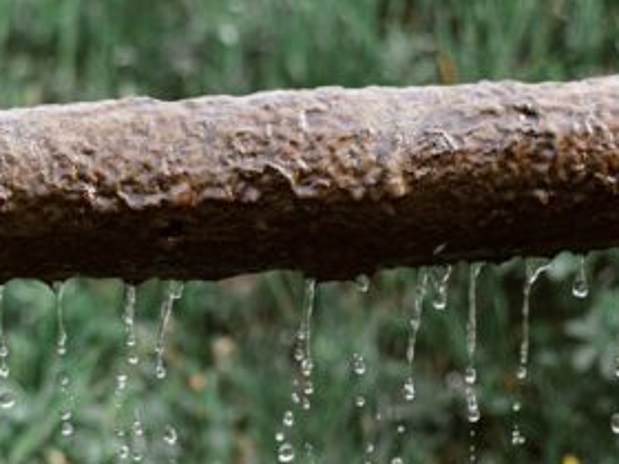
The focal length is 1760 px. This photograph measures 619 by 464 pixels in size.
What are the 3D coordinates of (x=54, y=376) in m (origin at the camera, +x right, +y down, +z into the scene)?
(-0.53, 0.30, 3.63)

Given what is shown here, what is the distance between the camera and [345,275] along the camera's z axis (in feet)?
7.38

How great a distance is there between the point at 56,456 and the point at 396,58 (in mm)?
1223

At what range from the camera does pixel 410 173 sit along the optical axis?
2.12 m

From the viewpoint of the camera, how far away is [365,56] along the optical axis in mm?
4075

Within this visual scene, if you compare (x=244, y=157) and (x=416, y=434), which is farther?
(x=416, y=434)

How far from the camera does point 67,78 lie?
4.20m

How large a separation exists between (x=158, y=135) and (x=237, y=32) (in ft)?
6.93

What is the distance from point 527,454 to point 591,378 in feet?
0.67

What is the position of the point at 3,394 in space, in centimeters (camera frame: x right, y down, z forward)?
(-61, 32, 350)

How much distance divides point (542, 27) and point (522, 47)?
0.32 feet

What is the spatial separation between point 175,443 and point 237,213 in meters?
1.53

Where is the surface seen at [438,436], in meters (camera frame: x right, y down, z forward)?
(0.27, 0.43, 3.73)

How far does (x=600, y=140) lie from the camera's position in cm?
215

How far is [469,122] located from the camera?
2139 mm

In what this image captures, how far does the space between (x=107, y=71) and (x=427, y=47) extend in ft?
2.60

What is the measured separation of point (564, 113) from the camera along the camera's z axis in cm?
215

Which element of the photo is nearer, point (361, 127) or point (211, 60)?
point (361, 127)

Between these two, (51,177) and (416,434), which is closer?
(51,177)

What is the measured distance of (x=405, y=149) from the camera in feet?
6.94

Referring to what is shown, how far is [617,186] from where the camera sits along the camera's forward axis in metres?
2.18
